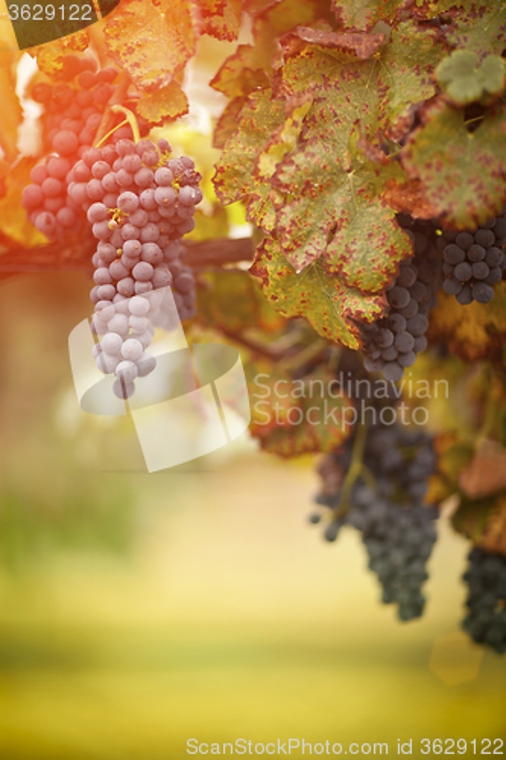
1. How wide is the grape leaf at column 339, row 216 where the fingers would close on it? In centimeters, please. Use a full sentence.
The span of the grape leaf at column 339, row 216 from edge to edge is 10 centimetres.
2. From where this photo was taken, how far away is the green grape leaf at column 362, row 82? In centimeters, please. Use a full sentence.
The distance between the camera and the green grape leaf at column 362, row 82 comes out to 43 centimetres.
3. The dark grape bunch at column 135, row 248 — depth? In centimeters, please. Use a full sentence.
From the lens, the dark grape bunch at column 135, row 248 is about 44 centimetres away.
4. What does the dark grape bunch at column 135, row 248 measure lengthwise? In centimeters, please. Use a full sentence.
A ruler laid along the dark grape bunch at column 135, row 248 would read about 17 centimetres.
